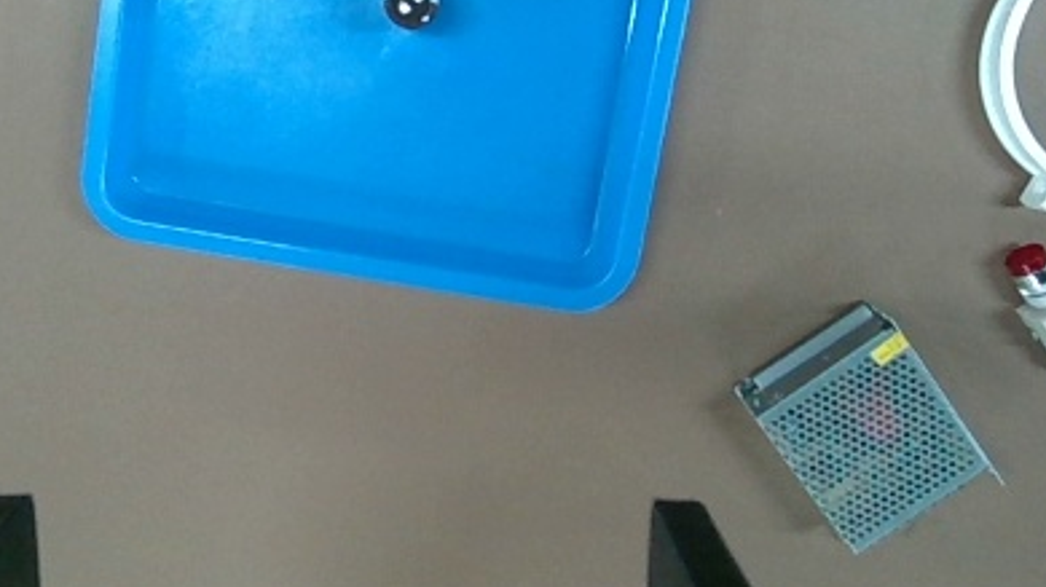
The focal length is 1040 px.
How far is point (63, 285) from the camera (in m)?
0.653
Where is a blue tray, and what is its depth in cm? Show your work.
Position in the image: (143, 138)
Endpoints: (99, 2), (673, 96)
Span in the image = √((673 − 99)² + (96 − 2)²) = 582 px
Actual span ≈ 33.8 cm
Depth = focal length × actual span / span in the image = 1040 × 33.8 / 582 = 60.4 cm
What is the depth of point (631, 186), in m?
0.611
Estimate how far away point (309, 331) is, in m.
0.655
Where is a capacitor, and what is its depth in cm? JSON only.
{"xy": [417, 4], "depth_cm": 57.6}
